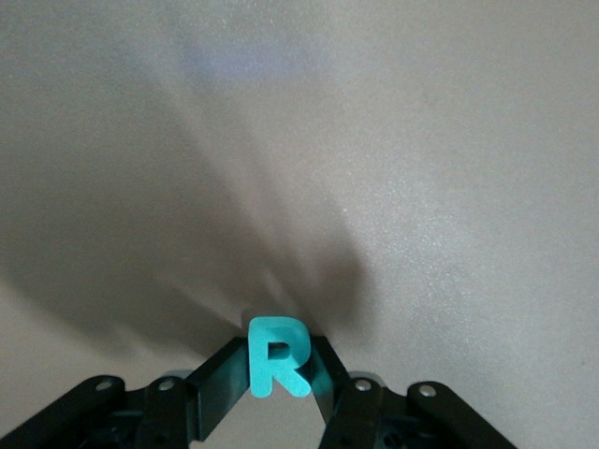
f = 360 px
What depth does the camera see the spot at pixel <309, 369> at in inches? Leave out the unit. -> 5.8
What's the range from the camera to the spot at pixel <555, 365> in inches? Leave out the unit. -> 6.3
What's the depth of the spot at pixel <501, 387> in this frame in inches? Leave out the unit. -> 6.4
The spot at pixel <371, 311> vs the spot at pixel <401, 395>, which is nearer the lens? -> spot at pixel <401, 395>
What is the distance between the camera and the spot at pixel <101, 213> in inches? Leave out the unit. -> 5.2
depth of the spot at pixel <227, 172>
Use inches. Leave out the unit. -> 5.1
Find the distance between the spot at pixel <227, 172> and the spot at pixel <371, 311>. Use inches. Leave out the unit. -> 3.1
